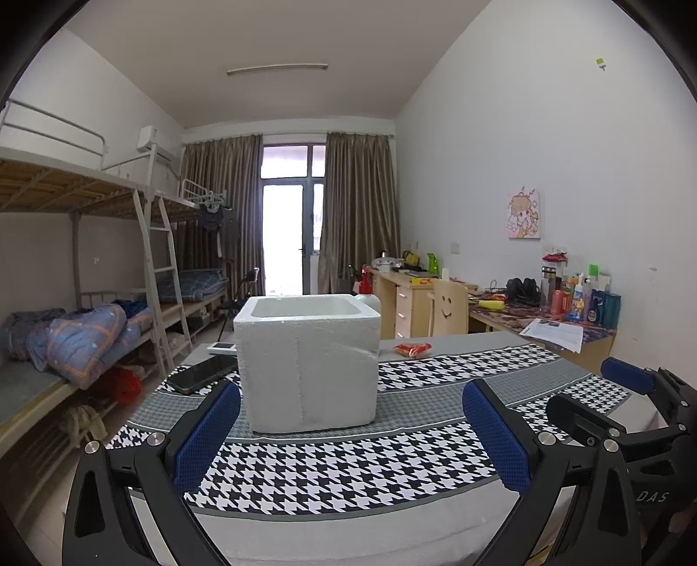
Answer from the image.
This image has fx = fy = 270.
**Question:** To line the dark phone up horizontally with the red snack packet @ x=412, y=348 in the image, which way should it slide, right or left?
**Answer:** right

**Question:** Along the image's horizontal, which way should someone push the red snack packet @ x=412, y=348 to move it toward the dark phone, right or left?
**Answer:** left

**Question:** To hold on to the white remote for as long as possible while panning, which way should the camera go, left or right?
**Answer:** left

**Question:** If the robot was trying to centre the white remote, did its aim overshoot to the right?
**Answer:** yes

